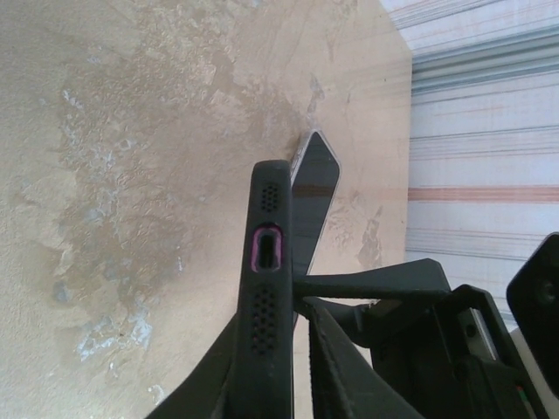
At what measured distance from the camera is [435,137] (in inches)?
27.53

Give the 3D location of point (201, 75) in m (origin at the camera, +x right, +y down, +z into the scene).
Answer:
(-0.050, -0.089, 0.229)

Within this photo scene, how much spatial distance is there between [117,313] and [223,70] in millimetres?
176

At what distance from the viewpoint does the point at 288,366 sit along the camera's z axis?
6.4 cm

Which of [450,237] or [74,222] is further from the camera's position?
[450,237]

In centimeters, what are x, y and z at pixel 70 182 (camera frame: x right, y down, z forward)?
(-9.9, -1.2, 16.3)

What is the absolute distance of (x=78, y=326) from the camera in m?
0.17

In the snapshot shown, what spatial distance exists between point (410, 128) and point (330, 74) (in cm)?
34.1

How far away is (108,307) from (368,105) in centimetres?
42.1

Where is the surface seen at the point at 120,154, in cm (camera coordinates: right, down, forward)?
(-8.5, -2.8, 18.4)

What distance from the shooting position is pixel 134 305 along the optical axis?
0.634ft

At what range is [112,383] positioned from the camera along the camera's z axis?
0.18 metres

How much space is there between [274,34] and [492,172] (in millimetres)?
543

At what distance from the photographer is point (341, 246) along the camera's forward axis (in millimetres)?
420

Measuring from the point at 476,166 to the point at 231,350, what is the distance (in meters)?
0.71

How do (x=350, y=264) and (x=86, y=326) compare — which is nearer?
(x=86, y=326)

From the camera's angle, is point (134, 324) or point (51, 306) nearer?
point (51, 306)

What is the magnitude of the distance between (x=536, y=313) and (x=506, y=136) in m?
0.64

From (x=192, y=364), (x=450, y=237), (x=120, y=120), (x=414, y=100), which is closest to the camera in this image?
(x=120, y=120)

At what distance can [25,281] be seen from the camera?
149 millimetres

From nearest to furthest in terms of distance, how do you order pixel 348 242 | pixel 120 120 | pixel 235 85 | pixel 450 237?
pixel 120 120
pixel 235 85
pixel 348 242
pixel 450 237

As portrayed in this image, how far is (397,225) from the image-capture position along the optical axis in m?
0.61

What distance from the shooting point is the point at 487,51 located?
62.3cm
